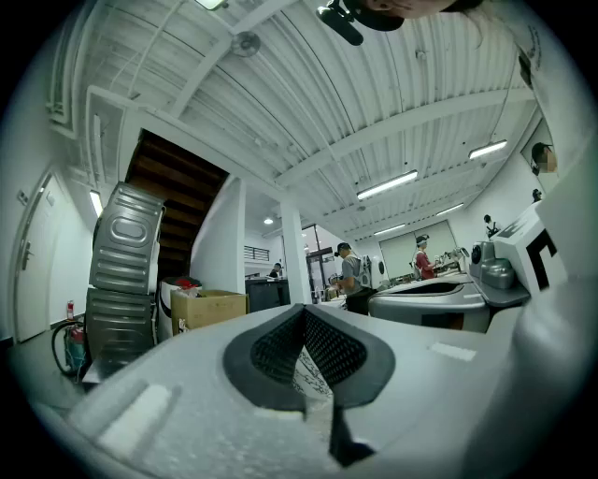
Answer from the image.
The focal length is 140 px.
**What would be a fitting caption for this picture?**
A fisheye view from a gripper shows people working in a bright white workshop.

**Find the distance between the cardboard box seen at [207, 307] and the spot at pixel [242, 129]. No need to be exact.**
I get 6 feet.

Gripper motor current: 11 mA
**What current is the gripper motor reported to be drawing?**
11 mA

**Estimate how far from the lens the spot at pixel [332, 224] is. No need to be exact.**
About 13 feet from the camera.

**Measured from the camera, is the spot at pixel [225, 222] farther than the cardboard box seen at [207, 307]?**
Yes

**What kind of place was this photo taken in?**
It is an indoor workshop-like space with white walls and a white corrugated ceiling.

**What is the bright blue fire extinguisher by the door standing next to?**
The fire extinguisher is actually red, and it stands next to the stacked grey ribbed panels.

